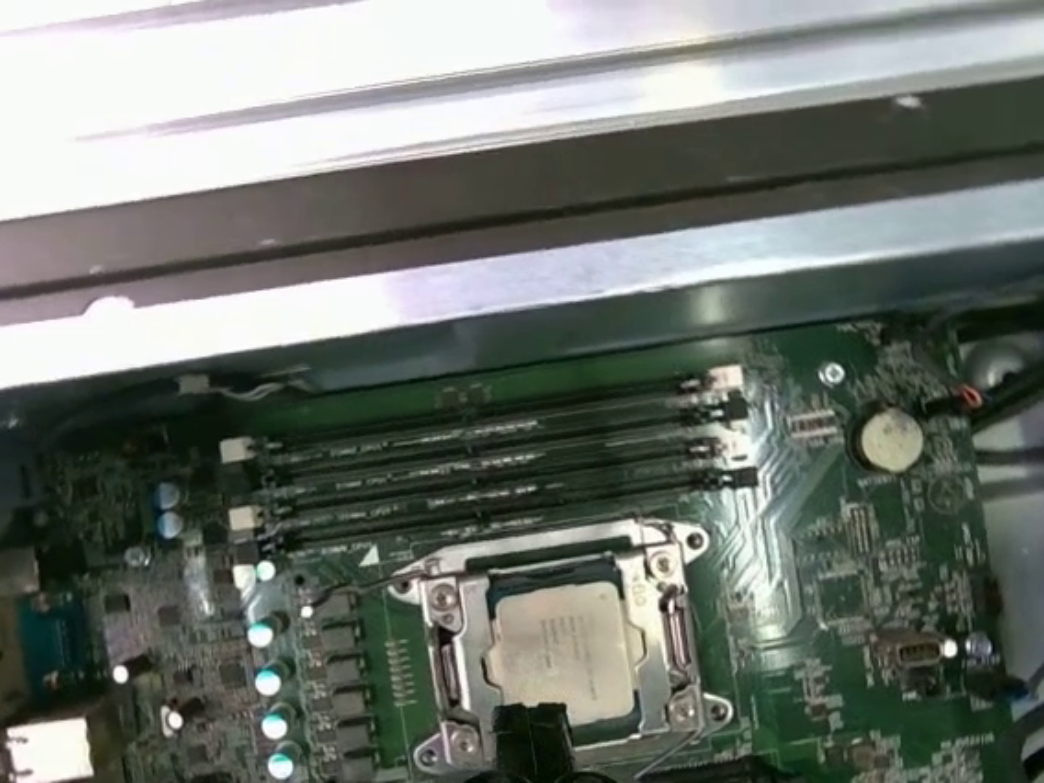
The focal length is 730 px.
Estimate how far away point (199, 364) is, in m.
0.09
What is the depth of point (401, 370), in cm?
22.9
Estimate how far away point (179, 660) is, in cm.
23.3
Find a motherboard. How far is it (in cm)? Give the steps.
Pixel: (714, 543)
Edge pixels: (35, 691), (997, 594)
Apparent size = sqrt((997 - 35)**2 + (691 - 594)**2) = 967 px
Physical size ~ 30.6 cm
Depth = focal length * physical size / apparent size = 730 * 30.6 / 967 = 23.1 cm
